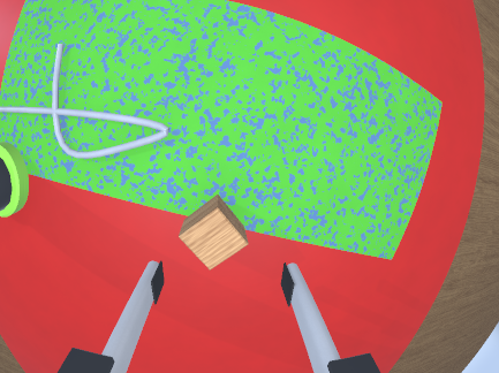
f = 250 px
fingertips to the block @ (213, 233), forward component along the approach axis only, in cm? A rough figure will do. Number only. 5
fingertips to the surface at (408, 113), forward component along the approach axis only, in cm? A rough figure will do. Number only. 10
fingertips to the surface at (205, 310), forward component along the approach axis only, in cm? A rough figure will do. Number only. 9
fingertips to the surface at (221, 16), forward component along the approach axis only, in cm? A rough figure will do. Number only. 9
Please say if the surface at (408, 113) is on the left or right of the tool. right
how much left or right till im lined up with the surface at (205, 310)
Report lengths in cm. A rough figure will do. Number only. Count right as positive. -2
